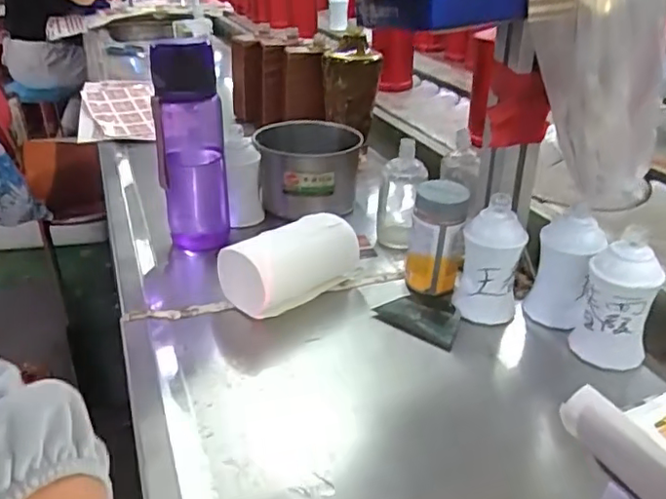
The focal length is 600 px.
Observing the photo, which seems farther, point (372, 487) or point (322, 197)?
point (322, 197)

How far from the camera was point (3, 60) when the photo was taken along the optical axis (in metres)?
2.430

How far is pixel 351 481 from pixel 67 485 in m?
0.433

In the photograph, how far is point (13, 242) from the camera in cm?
202.9

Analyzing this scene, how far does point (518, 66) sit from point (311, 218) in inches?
9.59

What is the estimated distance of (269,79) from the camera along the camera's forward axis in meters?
1.053

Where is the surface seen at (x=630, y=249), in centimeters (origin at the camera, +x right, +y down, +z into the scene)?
(23.8, 0.0, 49.1)

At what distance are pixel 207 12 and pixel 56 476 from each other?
79.09 inches

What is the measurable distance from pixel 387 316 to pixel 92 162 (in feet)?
3.517

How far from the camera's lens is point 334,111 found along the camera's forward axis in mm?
989

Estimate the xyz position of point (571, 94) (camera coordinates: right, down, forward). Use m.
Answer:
(0.189, -0.124, 0.485)

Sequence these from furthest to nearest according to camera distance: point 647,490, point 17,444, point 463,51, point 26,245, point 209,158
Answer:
point 26,245 > point 463,51 > point 209,158 > point 647,490 > point 17,444

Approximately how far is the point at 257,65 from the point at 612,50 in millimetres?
738

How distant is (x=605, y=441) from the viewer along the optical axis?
0.995 feet

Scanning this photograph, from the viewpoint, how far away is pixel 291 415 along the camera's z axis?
0.595 metres

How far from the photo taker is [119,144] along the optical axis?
1.001 metres

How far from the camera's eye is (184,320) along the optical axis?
0.569 metres

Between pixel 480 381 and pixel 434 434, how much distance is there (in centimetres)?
7.4

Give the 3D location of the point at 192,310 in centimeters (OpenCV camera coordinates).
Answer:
(-13.5, 5.9, 57.3)

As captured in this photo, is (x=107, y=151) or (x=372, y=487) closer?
(x=372, y=487)

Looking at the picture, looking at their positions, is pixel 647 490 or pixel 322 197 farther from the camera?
pixel 322 197

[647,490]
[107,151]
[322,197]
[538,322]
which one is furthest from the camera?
[107,151]

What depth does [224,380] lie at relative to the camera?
0.487 meters
